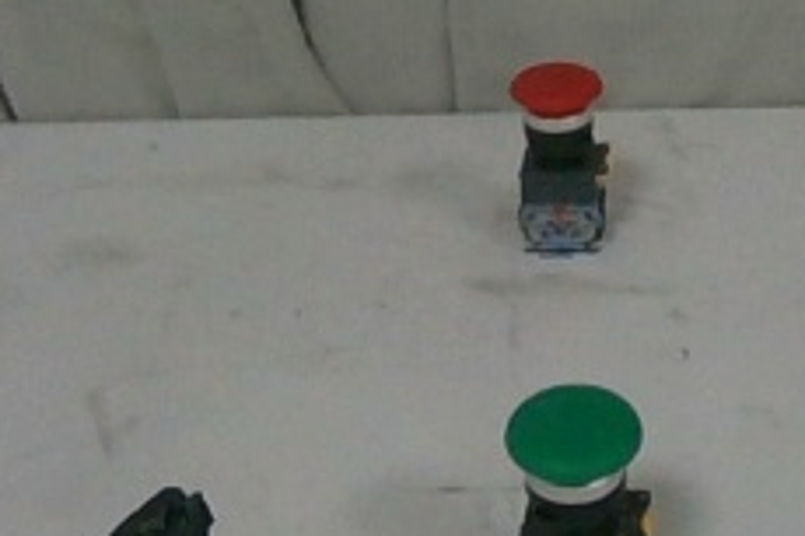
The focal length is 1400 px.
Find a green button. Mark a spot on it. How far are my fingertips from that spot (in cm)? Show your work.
Where the fingertips would meet: at (717, 495), depth ≈ 10.0 cm
Green button: at (572, 436), depth ≈ 38.0 cm
Ahead = object depth − fingertip depth = 38.0 − 10.0 = 28.0 cm
Right of the fingertips ≈ -1.8 cm
Down from the fingertips ≈ 4.7 cm
Total distance = √(ahead² + right² + down²) = √(28.0² + (-1.8)² + 4.7²) = 28.4 cm
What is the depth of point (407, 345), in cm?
54.2
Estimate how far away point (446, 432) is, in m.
0.499
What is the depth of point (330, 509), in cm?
46.6
